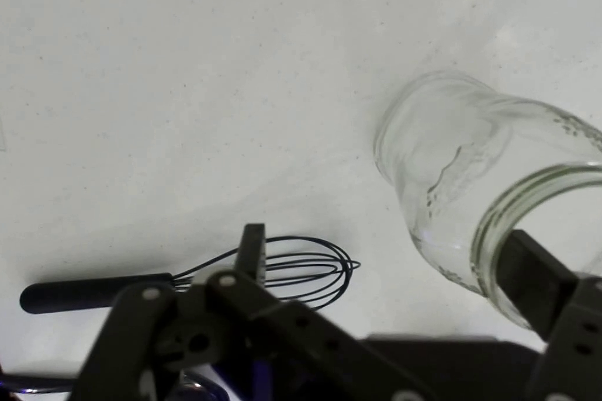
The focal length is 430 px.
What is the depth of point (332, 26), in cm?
27.3
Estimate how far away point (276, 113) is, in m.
0.29
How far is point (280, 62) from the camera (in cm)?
28.2
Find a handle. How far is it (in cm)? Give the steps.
Location: (60, 296)
Edge pixels: (95, 279), (97, 307)
Size in pixels = √((97 − 95)² + (307 − 279)²) = 28 px
True size ≈ 2.2 cm
Distance from the camera = focal length × true size ÷ size in pixels = 430 × 2.2 ÷ 28 = 33.8 cm
